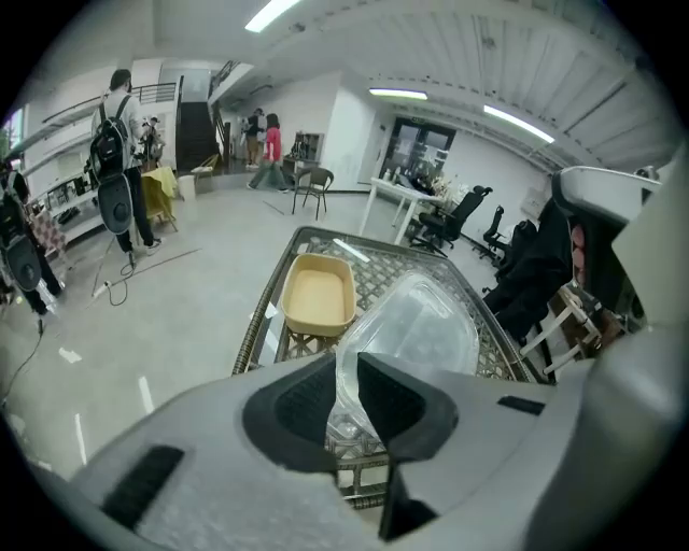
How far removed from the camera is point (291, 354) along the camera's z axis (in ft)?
0.728

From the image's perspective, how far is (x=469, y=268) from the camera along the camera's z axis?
2399mm

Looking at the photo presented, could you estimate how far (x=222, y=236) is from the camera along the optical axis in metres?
1.475

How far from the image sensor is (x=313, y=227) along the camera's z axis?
0.521 metres

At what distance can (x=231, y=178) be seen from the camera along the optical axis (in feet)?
8.844

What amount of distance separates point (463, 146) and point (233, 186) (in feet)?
18.533

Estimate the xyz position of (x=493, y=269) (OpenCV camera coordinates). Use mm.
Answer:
(3162, -118, 2752)

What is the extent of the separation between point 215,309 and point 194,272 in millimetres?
472

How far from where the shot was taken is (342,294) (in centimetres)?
31.2

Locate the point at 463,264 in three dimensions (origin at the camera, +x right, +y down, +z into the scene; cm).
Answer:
(205.0, -18.9, 245.1)

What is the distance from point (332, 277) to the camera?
345mm

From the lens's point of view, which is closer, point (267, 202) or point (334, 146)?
point (267, 202)

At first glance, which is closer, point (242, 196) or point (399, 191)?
point (399, 191)

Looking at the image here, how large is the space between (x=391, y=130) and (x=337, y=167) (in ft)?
7.787

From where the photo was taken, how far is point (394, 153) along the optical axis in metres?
4.148

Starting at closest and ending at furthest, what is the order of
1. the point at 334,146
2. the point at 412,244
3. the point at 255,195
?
the point at 412,244 < the point at 255,195 < the point at 334,146

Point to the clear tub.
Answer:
(420, 323)

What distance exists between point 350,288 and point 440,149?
5341mm
